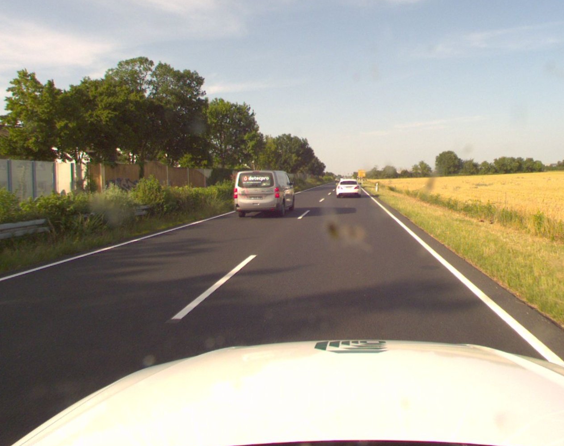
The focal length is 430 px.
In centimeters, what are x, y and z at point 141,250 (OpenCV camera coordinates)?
(-304, 56, 1039)

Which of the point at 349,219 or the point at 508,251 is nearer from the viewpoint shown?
the point at 508,251

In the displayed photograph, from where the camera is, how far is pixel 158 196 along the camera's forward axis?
16.9 meters

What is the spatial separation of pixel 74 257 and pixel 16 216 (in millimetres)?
1937

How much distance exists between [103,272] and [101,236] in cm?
425

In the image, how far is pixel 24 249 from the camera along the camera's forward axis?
32.0ft

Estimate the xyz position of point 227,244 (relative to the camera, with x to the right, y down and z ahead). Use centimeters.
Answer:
(-120, 48, 1069)

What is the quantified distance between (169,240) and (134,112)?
33719 mm

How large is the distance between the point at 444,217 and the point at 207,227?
8462mm

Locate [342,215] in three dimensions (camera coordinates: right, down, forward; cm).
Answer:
(258, -34, 1799)

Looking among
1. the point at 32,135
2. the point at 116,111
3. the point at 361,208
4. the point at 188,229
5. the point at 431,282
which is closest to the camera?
the point at 431,282

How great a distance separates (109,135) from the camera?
3972cm

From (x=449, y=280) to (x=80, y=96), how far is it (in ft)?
141

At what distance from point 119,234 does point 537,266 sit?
10.4 m

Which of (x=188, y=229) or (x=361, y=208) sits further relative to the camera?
(x=361, y=208)

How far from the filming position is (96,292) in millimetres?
6692

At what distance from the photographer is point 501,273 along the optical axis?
244 inches

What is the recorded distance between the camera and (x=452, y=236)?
9.97 m

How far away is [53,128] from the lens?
34.4 metres

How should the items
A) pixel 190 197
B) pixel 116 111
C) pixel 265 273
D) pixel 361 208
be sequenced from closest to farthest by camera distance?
pixel 265 273 < pixel 190 197 < pixel 361 208 < pixel 116 111

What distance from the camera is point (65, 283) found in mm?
7284

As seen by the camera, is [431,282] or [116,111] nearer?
[431,282]

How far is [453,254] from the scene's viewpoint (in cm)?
815
